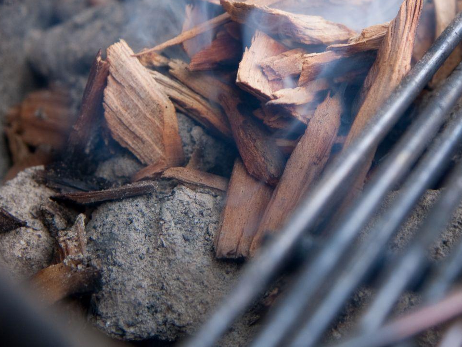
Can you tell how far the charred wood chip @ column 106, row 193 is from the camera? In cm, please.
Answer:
25.6 centimetres
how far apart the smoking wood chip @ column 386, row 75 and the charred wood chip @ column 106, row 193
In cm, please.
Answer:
10.5 centimetres
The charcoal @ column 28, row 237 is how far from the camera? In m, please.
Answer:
0.249 metres
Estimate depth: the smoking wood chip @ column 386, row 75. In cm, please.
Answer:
23.9 centimetres
